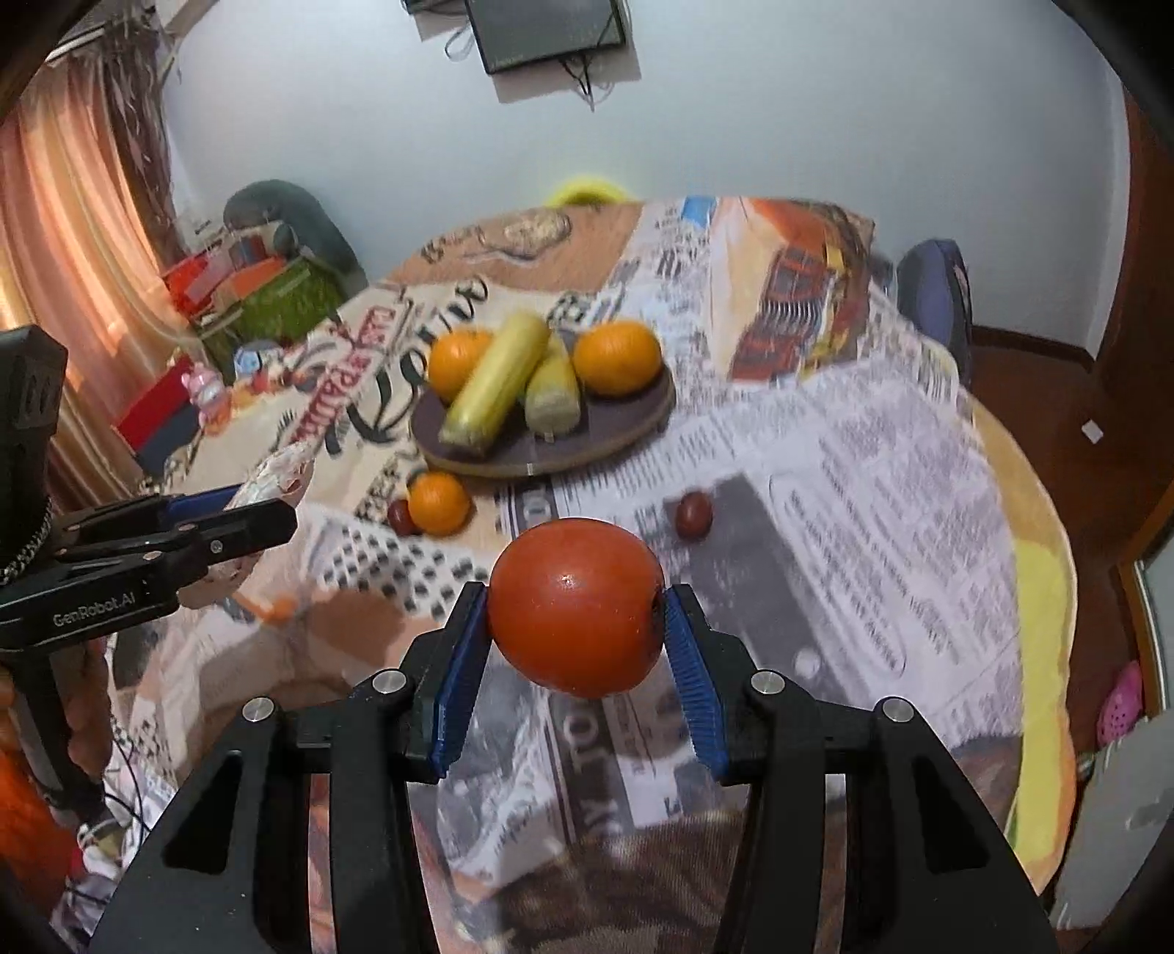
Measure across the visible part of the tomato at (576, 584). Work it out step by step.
Physical size ~ 4.8 cm
Edge pixels: (572, 696), (579, 518)
Size in pixels = sqrt((579 - 572)**2 + (696 - 518)**2) = 178 px
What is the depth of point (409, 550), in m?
0.264
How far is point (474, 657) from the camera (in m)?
0.096
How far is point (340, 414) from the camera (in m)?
0.375
